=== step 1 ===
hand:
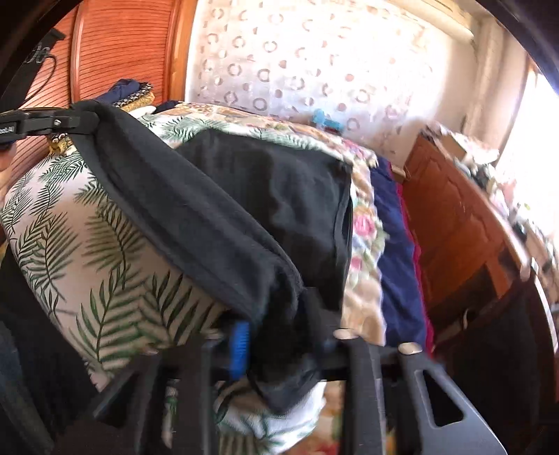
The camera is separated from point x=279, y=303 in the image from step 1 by 0.10 meters.
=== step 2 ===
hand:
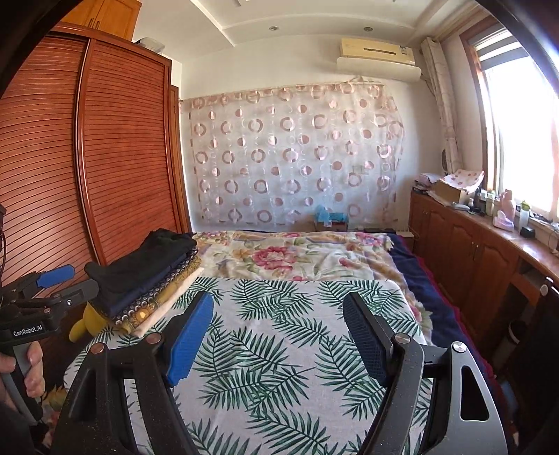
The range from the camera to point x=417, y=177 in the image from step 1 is 1.48 meters.
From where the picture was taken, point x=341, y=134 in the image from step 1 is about 1.67 meters away.
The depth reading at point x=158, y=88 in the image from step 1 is 0.96 meters.
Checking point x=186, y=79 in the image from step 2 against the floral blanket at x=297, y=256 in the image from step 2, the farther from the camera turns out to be point x=186, y=79 in the image from step 2.
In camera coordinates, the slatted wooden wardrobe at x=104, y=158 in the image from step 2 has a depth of 0.68 meters.
